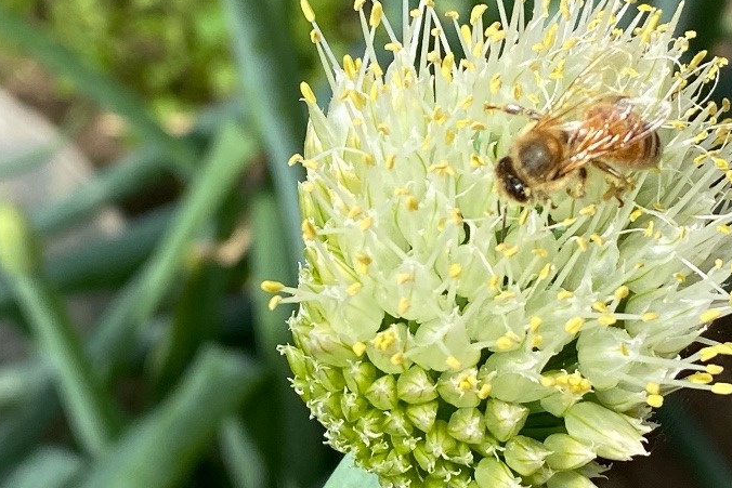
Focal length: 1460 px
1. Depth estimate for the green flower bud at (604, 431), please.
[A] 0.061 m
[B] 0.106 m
B
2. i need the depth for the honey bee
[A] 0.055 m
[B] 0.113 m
B
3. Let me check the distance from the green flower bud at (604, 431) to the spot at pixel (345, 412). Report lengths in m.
0.019 m
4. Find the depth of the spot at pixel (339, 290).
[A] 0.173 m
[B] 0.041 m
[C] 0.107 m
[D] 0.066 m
C
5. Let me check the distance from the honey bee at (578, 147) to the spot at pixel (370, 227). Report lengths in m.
0.018 m
